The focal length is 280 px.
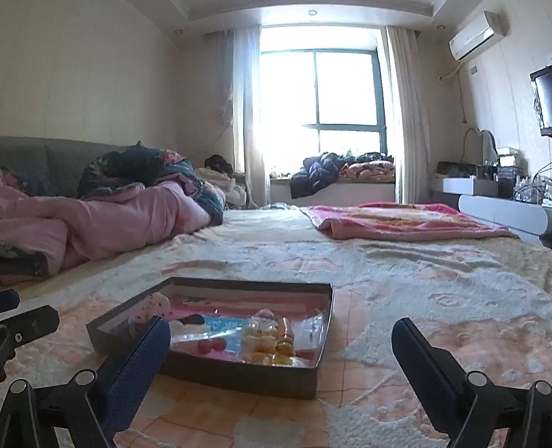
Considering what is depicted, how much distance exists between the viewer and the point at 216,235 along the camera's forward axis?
1.08 meters

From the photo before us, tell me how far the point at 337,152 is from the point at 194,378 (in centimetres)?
336.1

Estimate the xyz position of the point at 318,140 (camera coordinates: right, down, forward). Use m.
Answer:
(0.535, -1.084, 3.401)

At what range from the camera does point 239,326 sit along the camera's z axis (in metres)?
0.36

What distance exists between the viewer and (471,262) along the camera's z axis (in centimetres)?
53.9

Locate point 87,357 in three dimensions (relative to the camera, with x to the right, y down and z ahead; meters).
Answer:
(-0.246, 0.166, 0.263)

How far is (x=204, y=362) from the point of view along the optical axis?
0.23m

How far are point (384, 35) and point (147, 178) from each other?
120.60 inches

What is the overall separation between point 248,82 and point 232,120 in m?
0.46

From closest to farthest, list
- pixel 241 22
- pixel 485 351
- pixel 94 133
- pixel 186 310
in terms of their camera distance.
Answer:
pixel 485 351 < pixel 186 310 < pixel 94 133 < pixel 241 22

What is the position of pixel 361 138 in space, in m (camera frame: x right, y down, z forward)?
(1.110, -1.126, 3.353)

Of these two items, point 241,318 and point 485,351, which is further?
point 241,318

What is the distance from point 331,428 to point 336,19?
11.362 feet

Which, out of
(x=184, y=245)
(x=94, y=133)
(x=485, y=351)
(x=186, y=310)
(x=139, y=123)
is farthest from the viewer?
(x=139, y=123)

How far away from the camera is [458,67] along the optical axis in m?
2.22

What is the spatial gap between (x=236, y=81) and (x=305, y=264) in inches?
105.37

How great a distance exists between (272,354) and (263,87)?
2.95 m

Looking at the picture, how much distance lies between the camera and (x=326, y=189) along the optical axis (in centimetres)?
289.9

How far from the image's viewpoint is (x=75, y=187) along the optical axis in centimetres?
126.3

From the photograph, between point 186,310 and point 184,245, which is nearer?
point 186,310

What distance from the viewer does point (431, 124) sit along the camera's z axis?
261.1 centimetres

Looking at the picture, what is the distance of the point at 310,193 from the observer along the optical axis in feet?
9.51

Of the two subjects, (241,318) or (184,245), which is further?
(184,245)
